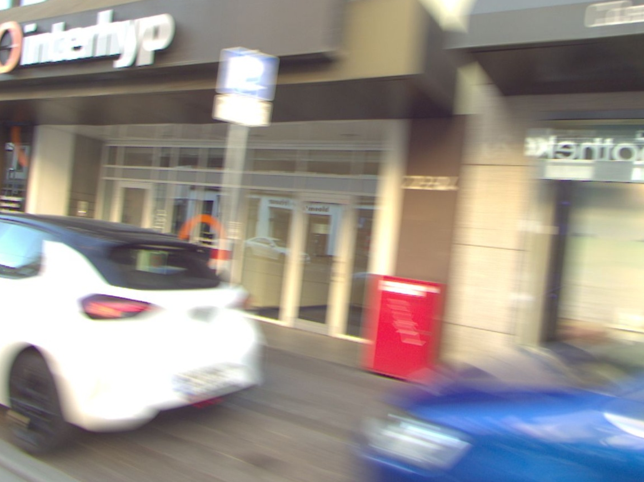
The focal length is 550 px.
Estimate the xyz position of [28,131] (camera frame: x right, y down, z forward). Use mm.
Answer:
(-6022, -2157, 11329)

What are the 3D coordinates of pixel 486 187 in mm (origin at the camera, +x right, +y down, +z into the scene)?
(1806, -559, 6036)

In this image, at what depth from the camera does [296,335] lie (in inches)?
346

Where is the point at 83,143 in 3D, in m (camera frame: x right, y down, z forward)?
(-4.98, -1.94, 11.48)

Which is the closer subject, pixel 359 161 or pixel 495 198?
pixel 495 198

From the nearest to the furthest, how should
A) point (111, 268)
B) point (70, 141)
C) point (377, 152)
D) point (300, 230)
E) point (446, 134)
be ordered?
point (111, 268), point (446, 134), point (377, 152), point (300, 230), point (70, 141)

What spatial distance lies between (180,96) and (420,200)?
3135mm

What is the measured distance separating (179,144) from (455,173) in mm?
6259

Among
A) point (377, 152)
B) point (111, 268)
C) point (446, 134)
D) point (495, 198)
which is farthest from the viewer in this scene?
point (377, 152)

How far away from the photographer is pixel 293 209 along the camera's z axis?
11220 mm

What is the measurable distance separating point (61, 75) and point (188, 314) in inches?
206

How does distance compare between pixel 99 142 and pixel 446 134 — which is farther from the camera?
pixel 99 142

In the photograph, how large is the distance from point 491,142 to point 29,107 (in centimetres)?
697

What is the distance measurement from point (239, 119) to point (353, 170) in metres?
5.10

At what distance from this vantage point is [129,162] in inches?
499

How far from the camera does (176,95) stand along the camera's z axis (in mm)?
6645

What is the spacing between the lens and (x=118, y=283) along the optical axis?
140 inches

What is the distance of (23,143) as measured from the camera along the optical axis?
1218 centimetres

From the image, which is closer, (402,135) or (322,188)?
(402,135)

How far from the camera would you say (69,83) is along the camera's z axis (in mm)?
7600

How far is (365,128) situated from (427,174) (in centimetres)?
122

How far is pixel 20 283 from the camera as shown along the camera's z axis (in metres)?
3.62

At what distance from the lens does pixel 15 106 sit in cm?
862
